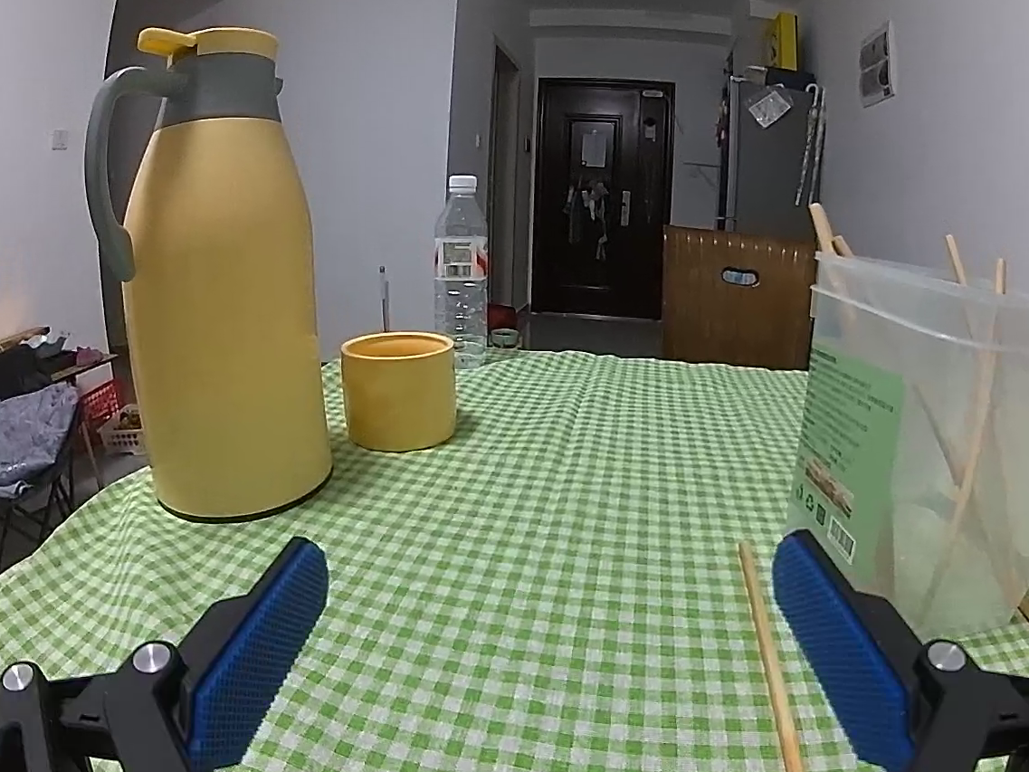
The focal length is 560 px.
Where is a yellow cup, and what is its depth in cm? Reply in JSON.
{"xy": [400, 390], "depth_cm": 41.7}
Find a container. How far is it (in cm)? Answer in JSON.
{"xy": [943, 444], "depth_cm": 18.1}
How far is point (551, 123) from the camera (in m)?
4.493
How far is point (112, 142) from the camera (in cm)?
274.6
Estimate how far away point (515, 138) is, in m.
4.019
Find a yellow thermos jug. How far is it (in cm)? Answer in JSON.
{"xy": [228, 318], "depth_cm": 28.2}
